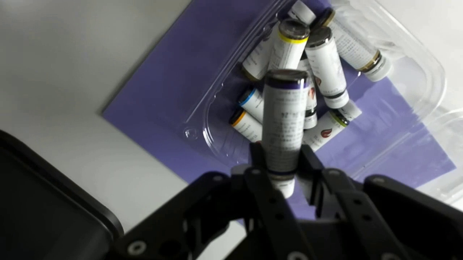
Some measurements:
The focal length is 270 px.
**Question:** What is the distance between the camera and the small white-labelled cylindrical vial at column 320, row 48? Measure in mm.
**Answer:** 214

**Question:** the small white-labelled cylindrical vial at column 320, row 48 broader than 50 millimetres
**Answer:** No

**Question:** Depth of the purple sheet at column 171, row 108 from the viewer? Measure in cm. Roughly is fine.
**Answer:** 30

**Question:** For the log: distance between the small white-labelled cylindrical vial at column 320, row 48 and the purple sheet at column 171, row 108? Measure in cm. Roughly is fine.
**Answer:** 17

